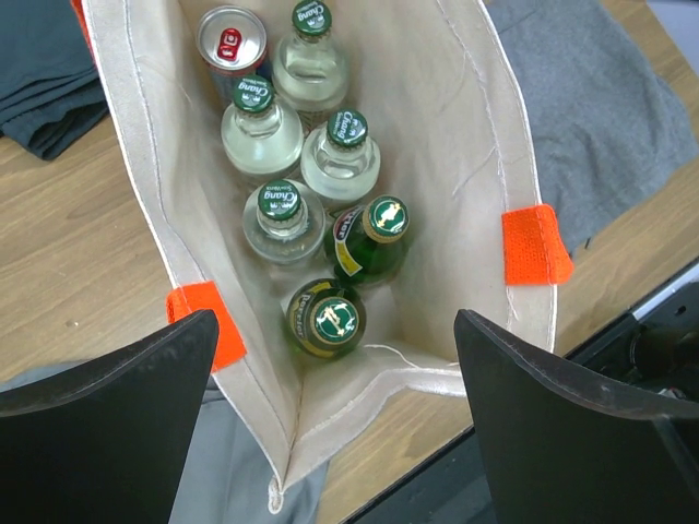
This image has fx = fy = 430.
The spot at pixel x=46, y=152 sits 41.3 cm from the camera.
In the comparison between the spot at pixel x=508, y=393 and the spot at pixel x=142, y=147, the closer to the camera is the spot at pixel x=508, y=393.
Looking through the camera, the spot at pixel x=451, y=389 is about 19.4 cm away.
